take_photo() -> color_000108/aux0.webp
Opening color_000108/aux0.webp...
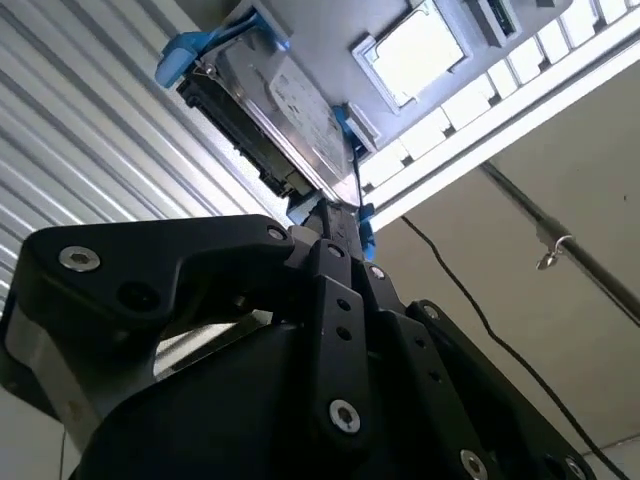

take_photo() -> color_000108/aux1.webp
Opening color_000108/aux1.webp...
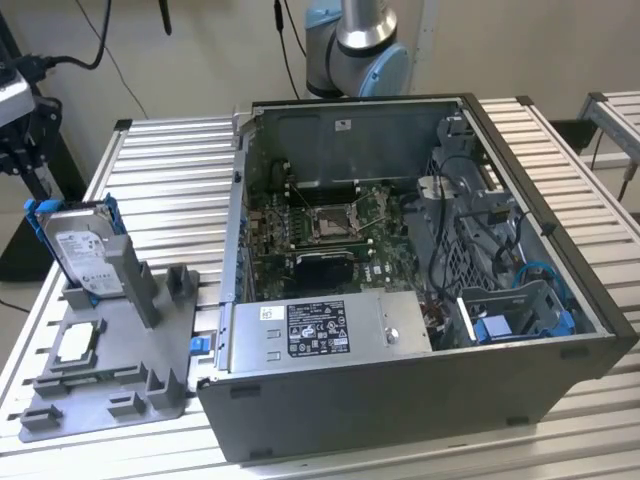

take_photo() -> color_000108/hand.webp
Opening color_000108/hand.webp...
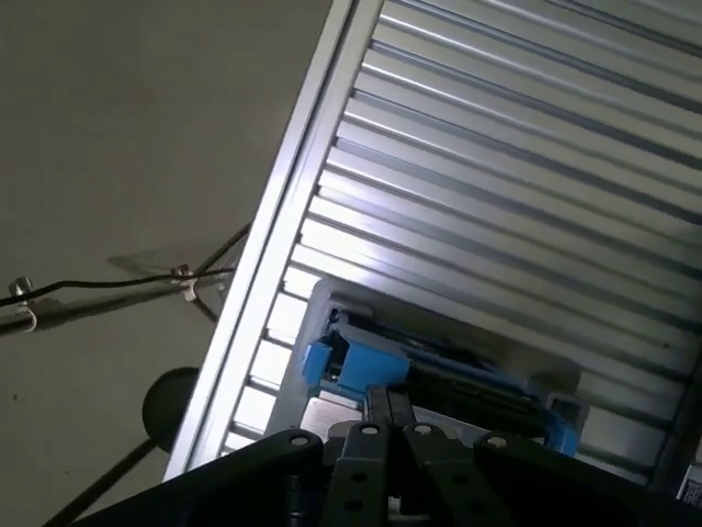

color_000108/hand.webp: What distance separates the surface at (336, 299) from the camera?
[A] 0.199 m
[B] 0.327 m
B

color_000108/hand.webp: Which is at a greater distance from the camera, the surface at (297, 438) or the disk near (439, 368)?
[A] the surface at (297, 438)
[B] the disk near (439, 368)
B

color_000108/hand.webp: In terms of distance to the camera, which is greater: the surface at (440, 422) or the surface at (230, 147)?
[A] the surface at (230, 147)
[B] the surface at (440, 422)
A

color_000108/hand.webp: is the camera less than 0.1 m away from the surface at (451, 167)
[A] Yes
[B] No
B

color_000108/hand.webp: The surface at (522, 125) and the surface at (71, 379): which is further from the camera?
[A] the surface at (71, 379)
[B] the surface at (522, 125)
A

